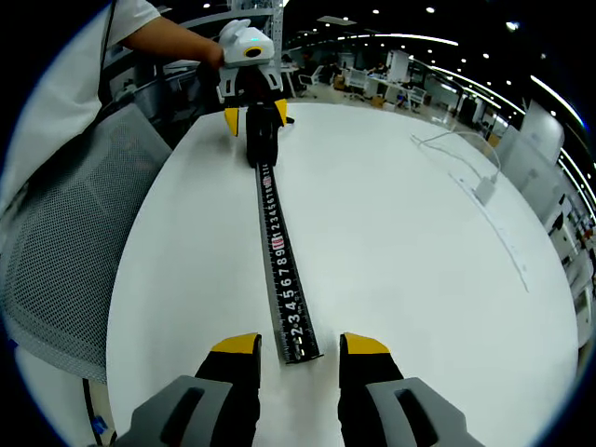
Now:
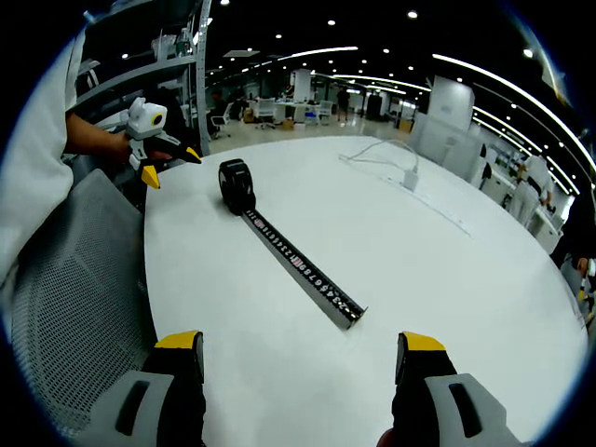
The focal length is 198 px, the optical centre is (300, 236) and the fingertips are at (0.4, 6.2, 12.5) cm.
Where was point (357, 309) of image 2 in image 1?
[311, 347]
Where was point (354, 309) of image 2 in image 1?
[308, 345]
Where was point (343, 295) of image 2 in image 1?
[305, 317]
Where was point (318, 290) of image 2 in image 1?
[278, 293]
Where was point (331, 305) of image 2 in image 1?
[281, 325]
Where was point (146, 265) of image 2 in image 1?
[145, 201]
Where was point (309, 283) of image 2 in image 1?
[274, 279]
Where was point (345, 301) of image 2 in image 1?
[304, 327]
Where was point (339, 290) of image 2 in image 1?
[305, 306]
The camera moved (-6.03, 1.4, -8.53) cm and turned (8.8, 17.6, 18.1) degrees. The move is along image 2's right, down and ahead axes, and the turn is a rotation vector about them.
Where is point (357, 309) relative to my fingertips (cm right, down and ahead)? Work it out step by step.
Same point in image 1: (311, 347)
Lens distortion: large, but it mostly cancels out here
Without the rotation = (311, 347) rotated by (-8.8, -17.6, -18.1) degrees = (292, 391)
Disparity in y = 391 - 309 = 82 px
Pixels from centre = 391 - 236 = 155 px
Depth = (focal length * move down - pixels from centre * move ahead) / disparity = (198 * 1.4 - 155 * (-8.53)) / 82 = (277.2 - (-1322.15)) / 82 = 1599.35 / 82 = 19.5 cm
Right of the camera ~ 6.1 cm
Down from the camera ~ 7.9 cm
Offset = (right, down, depth) - fingertips = (6.1, 7.9, 19.5) - (0.4, 6.2, 12.5) = (5.7, 1.7, 7.0) cm
Between the fingers? no
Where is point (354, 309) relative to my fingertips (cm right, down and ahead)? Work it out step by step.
Same point in image 1: (308, 345)
Lens distortion: large, but it mostly cancels out here
Without the rotation = (308, 345) rotated by (-8.8, -17.6, -18.1) degrees = (288, 390)
Disparity in y = 390 - 309 = 81 px
Pixels from centre = 390 - 236 = 154 px
Depth = (focal length * move down - pixels from centre * move ahead) / disparity = (198 * 1.4 - 154 * (-8.53)) / 81 = (277.2 - (-1313.62)) / 81 = 1590.82 / 81 = 19.6 cm
Right of the camera ~ 5.8 cm
Down from the camera ~ 7.9 cm
Offset = (right, down, depth) - fingertips = (5.8, 7.9, 19.6) - (0.4, 6.2, 12.5) = (5.4, 1.7, 7.1) cm
Between the fingers? no
